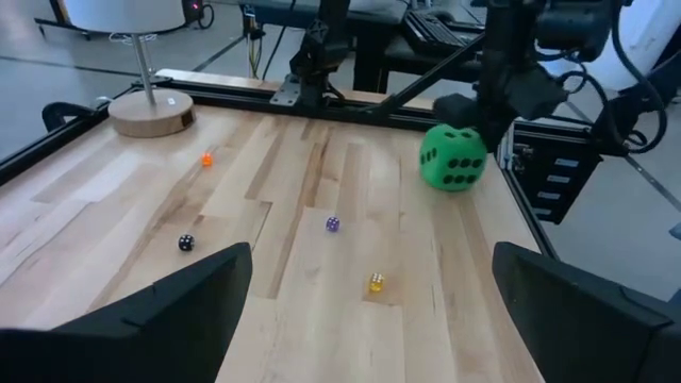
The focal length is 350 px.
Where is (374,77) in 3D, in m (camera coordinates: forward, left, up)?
(1.038, -0.092, 0.354)

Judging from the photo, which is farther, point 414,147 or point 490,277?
point 414,147

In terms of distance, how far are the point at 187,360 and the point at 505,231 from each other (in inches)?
18.88

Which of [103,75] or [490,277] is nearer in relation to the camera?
[490,277]

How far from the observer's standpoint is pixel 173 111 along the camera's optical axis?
0.612 meters

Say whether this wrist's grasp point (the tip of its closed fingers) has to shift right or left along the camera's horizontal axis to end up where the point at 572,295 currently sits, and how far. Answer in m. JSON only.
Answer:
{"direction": "right", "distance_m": 0.040}

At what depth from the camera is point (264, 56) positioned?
1230mm

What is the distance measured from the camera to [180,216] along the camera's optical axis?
1.451 ft

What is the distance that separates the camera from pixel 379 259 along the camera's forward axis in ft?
1.354

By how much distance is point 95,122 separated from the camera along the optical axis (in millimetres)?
609

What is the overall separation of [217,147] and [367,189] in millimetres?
269

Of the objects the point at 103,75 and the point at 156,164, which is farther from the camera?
the point at 103,75

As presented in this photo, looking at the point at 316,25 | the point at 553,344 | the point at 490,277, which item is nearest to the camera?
the point at 553,344

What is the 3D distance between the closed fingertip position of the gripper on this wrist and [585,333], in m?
0.057

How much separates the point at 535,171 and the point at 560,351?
2.418 ft

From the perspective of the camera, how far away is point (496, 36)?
0.420 m

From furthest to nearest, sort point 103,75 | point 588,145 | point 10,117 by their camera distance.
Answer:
point 103,75
point 10,117
point 588,145

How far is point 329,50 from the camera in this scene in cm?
61.3

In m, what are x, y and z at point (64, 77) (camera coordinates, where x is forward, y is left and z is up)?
(3.049, 2.500, 1.051)

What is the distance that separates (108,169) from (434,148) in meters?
0.488

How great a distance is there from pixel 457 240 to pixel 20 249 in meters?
0.511

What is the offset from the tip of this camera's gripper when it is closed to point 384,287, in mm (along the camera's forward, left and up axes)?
(270, -35, -84)

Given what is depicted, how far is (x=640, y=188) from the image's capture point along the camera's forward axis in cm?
248.4

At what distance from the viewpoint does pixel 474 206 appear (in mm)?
513

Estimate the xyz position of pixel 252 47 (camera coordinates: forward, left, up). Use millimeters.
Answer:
(1177, 312, 505)

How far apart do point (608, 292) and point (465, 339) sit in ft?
0.979

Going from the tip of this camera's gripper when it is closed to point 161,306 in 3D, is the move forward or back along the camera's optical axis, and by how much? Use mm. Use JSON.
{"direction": "back", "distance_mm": 44}
